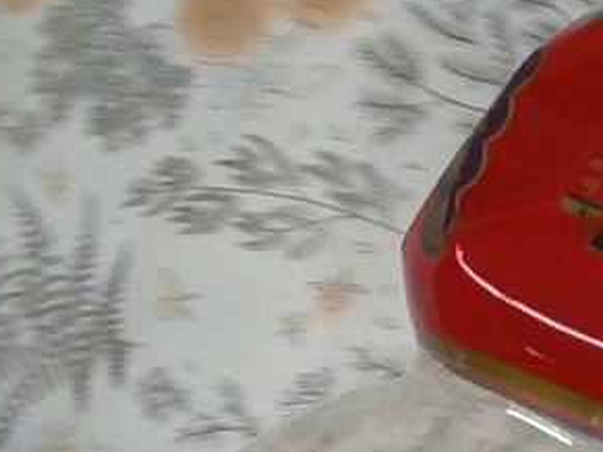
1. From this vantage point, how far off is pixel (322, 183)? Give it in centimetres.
24.9 cm
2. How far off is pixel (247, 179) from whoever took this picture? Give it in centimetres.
26.6 cm
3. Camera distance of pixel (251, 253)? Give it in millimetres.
260 mm
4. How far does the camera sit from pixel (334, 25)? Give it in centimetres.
25.6 cm
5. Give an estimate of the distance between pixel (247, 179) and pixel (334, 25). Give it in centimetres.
5.5 cm
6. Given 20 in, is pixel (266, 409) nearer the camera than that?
yes
